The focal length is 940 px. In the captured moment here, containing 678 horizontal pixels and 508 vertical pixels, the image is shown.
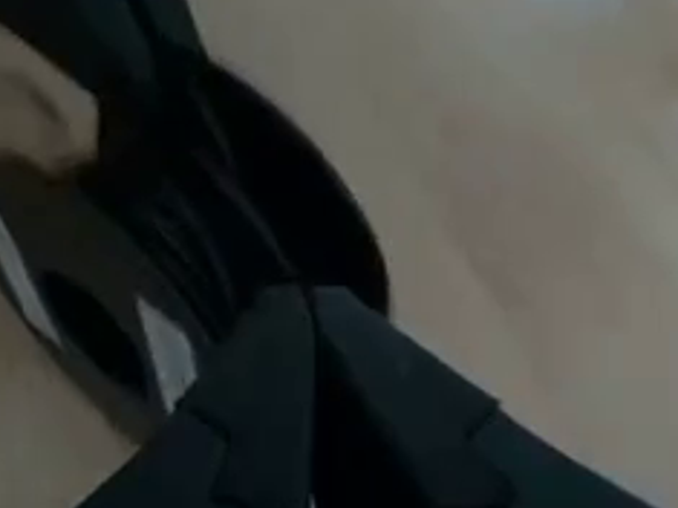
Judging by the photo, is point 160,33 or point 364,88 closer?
point 160,33

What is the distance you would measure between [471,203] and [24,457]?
113 millimetres

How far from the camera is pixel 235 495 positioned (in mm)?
62

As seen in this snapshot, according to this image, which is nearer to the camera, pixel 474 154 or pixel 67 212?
pixel 67 212

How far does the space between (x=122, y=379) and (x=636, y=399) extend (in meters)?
0.110

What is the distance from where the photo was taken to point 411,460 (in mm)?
70

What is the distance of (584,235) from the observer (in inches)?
8.90

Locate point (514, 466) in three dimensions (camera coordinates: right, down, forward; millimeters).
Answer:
(12, 14, 68)

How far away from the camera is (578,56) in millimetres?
253

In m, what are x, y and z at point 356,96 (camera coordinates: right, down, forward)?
(0.004, -0.039, 0.231)

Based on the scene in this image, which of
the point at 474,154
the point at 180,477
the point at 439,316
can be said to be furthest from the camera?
the point at 474,154

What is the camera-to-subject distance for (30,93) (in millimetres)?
210

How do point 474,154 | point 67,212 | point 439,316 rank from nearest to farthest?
point 67,212 < point 439,316 < point 474,154

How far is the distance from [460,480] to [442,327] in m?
0.141

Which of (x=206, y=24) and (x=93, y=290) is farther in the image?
(x=206, y=24)

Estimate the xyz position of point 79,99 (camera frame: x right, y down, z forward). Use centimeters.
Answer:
(-6.1, -3.6, 21.2)

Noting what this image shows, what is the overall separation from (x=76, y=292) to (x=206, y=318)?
0.096 feet

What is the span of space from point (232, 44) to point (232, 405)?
6.60 inches

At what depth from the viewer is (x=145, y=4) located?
0.140 meters

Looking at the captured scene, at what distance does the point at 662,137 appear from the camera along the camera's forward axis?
0.246 metres

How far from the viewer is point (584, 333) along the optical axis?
0.214 meters

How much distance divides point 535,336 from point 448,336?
0.019 m

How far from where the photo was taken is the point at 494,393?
0.202 meters
